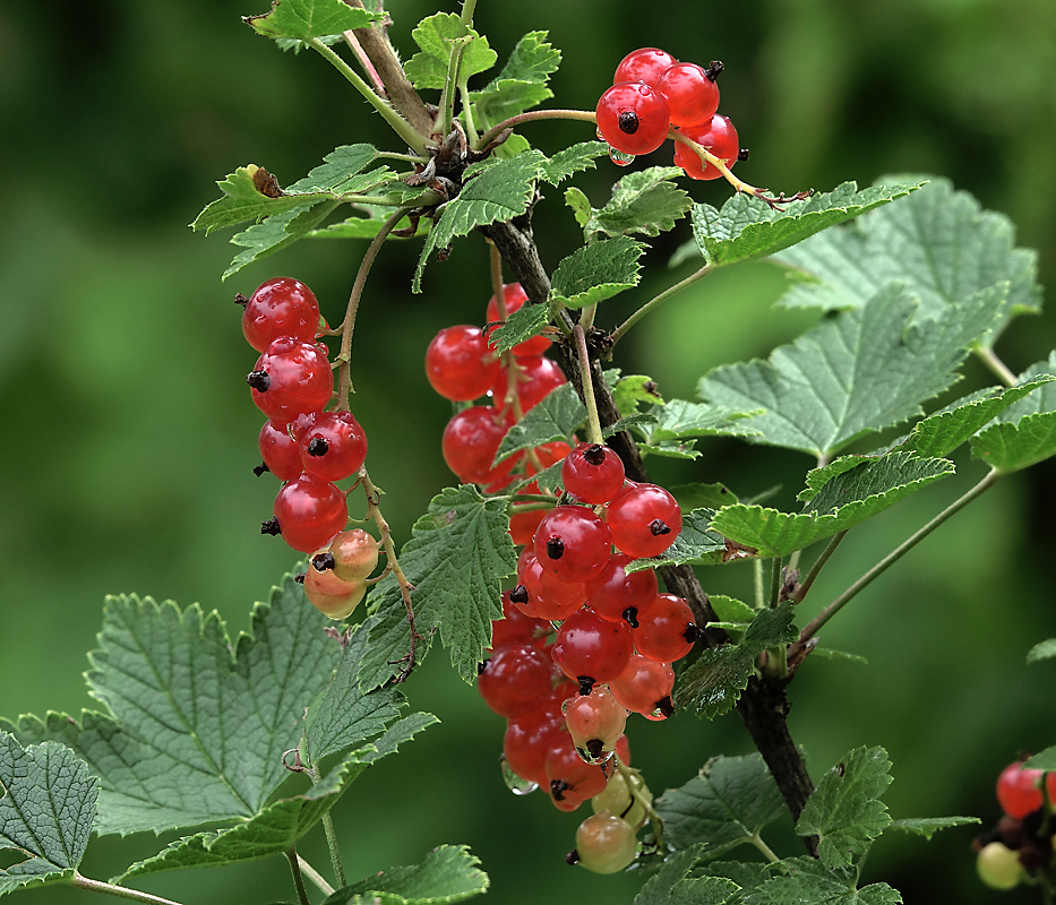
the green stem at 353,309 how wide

0.1 cm

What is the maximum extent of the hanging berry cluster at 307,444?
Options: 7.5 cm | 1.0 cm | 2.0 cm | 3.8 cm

3.8 cm

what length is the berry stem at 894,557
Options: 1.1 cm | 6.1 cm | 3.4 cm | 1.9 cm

3.4 cm

